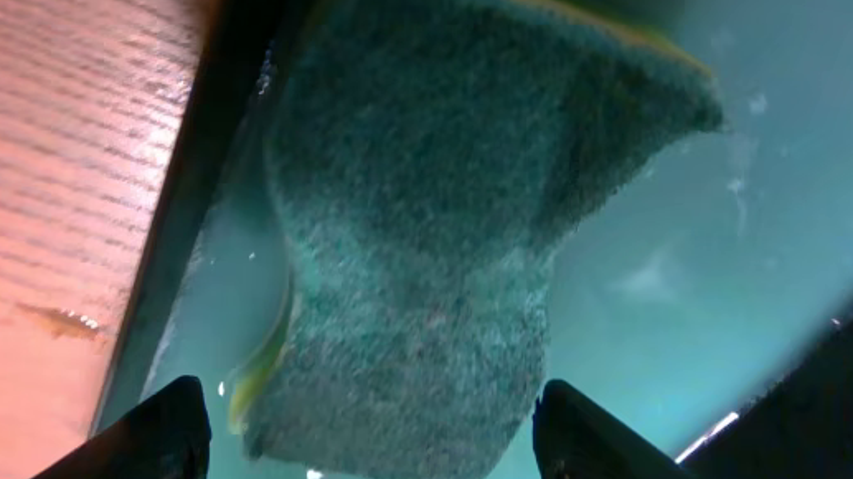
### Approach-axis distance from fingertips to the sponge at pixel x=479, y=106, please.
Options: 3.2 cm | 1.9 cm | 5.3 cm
1.9 cm

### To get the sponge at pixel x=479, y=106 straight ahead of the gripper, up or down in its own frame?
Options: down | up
up

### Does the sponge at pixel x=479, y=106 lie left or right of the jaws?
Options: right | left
right

